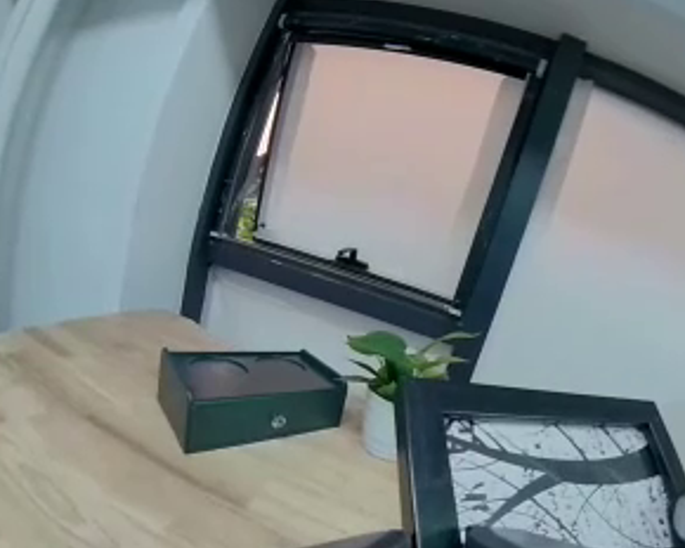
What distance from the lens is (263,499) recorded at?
340 millimetres

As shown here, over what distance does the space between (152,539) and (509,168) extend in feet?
3.331

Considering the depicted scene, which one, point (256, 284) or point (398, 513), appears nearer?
point (398, 513)

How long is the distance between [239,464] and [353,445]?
0.172 m

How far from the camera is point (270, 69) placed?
115.9 cm

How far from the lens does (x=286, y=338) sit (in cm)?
116.2

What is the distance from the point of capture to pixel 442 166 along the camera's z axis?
3.539ft

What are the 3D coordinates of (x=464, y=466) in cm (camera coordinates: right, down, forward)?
(4.1, 6.8, 10.8)

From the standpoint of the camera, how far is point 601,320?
2.718 feet

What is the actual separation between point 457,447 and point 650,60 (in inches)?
45.61

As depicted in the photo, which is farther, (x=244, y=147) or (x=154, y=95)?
(x=244, y=147)

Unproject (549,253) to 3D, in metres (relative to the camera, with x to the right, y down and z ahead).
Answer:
(0.562, -0.079, 0.894)

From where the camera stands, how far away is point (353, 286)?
3.415 ft

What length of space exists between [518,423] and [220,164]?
1.201 m

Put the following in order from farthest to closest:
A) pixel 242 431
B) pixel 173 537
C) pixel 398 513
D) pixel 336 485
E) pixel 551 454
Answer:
pixel 242 431 → pixel 336 485 → pixel 398 513 → pixel 173 537 → pixel 551 454

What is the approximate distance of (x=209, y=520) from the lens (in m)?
0.295

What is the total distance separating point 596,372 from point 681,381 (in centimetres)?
29.6

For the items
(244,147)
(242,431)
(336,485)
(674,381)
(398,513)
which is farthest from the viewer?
(244,147)

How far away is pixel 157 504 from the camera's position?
301 millimetres

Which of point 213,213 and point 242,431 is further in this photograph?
point 213,213

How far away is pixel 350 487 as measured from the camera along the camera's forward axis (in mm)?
386

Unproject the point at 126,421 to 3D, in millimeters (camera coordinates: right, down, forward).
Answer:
(-289, 172, 425)

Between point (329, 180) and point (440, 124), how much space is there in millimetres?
394
